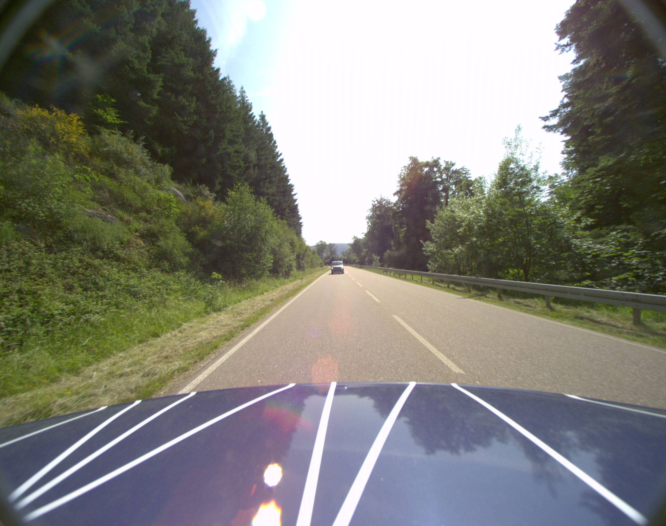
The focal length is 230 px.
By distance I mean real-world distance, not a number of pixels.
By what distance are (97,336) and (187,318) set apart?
186 centimetres

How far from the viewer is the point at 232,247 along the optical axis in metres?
14.3

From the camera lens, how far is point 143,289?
25.2 feet

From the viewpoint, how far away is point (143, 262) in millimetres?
9527

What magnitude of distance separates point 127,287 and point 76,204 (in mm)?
3599

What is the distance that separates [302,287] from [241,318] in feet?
29.0

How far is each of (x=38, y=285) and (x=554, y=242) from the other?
18119 millimetres

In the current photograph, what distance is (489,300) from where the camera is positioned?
912 centimetres

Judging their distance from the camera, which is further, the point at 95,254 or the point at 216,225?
the point at 216,225

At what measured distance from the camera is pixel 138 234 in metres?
10.6

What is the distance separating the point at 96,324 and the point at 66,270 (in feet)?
7.89

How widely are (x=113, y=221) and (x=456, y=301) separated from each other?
14594 millimetres

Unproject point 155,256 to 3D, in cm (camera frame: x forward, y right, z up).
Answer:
(1007, -769, 39)

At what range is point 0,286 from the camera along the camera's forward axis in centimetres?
511

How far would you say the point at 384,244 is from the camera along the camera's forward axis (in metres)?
77.5

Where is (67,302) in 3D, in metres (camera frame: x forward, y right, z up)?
(5.75, -6.56, -0.91)

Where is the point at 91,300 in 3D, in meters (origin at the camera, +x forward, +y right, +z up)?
(6.30, -6.54, -0.95)

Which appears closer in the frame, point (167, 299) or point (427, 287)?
point (167, 299)

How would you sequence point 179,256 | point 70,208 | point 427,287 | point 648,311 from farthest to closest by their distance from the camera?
point 427,287 > point 179,256 > point 70,208 > point 648,311

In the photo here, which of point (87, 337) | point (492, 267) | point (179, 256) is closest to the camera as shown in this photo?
point (87, 337)

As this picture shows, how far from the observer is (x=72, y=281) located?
6.59 metres

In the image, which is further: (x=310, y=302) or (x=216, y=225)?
(x=216, y=225)

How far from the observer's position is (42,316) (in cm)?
496
